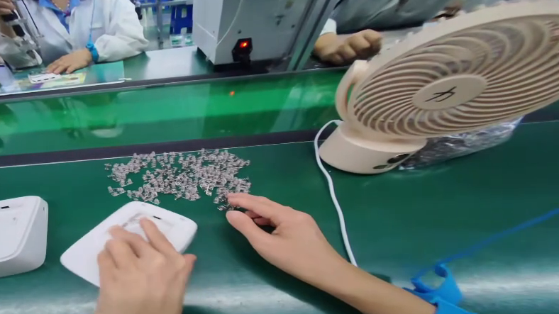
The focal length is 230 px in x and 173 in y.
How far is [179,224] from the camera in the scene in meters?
0.223

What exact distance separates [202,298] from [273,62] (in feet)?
2.375

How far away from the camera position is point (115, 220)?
7.48 inches

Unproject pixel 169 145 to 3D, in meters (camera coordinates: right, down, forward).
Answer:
(-0.323, -0.070, 0.730)

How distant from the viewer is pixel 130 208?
0.697 feet

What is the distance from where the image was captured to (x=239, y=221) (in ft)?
0.767

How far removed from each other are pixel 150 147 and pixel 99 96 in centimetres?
58.0

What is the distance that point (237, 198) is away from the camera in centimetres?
26.1

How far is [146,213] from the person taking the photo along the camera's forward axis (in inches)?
8.56

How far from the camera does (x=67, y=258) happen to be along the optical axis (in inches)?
5.02

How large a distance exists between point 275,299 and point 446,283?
12.2cm

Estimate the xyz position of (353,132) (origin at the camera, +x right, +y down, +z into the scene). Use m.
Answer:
(0.078, -0.036, 0.380)

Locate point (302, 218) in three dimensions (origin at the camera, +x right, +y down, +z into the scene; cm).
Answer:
(2.1, 7.0, 22.6)

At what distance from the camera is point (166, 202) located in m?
0.263

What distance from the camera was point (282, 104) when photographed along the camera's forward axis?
2.757 ft
